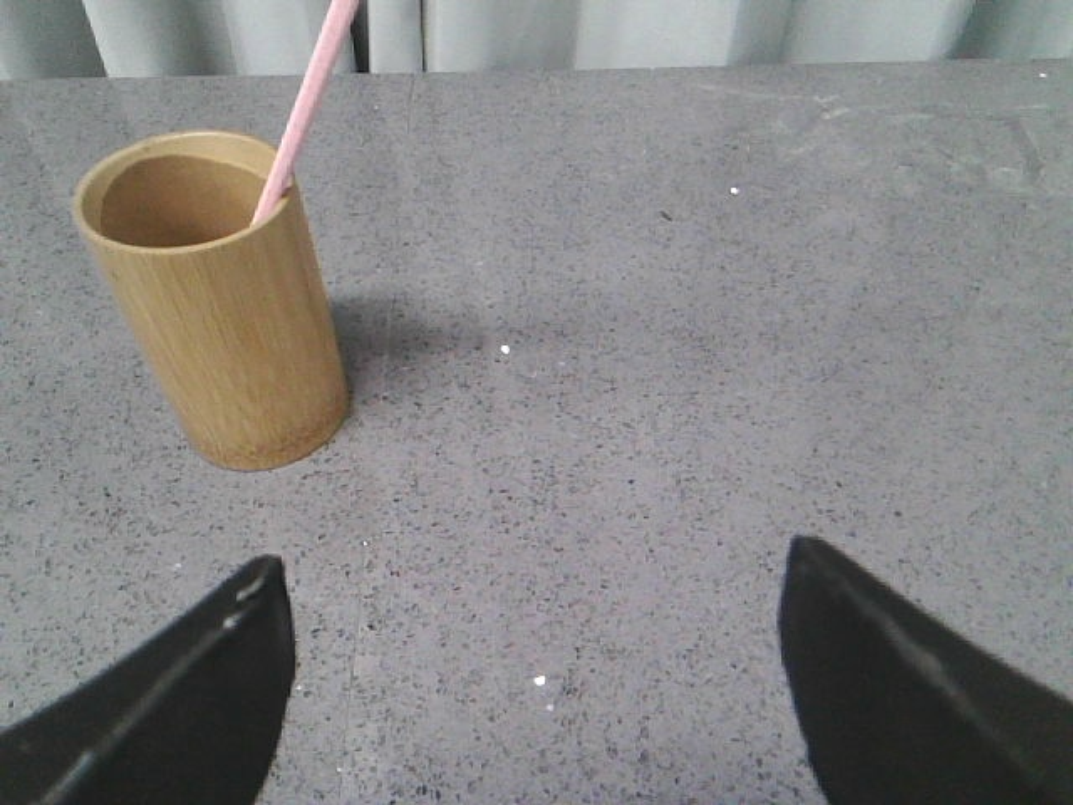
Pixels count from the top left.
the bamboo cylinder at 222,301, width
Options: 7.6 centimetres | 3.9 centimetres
7.6 centimetres
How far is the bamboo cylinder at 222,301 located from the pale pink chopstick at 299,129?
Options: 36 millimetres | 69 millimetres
69 millimetres
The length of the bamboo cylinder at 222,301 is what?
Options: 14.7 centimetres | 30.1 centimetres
14.7 centimetres
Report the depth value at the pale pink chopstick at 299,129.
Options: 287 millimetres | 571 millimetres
287 millimetres
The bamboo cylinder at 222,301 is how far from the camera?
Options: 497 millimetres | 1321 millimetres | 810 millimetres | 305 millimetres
305 millimetres
